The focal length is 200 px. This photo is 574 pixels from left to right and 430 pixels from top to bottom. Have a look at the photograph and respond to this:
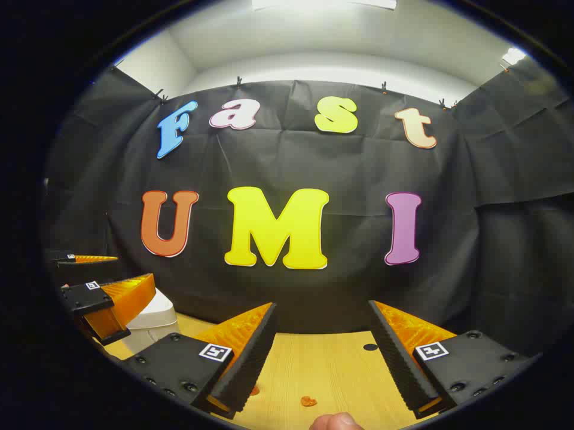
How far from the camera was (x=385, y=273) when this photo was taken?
1.902ft

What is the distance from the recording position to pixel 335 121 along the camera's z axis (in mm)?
727

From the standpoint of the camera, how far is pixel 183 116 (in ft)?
2.470

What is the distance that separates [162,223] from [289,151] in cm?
61.9

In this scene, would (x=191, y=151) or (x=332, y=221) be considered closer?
(x=332, y=221)

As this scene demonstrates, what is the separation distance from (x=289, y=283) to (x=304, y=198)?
1.095 feet

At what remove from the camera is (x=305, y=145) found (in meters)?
0.704

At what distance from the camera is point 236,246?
2.107 ft

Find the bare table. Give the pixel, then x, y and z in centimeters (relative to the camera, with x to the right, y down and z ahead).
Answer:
[323,365], at (8.1, 54.1, 41.8)

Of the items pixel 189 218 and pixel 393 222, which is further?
pixel 189 218

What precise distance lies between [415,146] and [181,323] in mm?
1375

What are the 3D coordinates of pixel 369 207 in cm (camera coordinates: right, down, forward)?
(28.3, -3.1, 61.8)

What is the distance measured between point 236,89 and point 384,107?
0.775 metres

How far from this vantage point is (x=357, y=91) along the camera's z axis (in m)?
0.760

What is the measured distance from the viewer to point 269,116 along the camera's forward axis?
74.0 cm

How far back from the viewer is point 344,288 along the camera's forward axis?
23.31 inches

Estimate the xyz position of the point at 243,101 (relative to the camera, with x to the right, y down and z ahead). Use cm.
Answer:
(-24.2, -61.2, 74.8)

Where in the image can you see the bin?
(152,317)
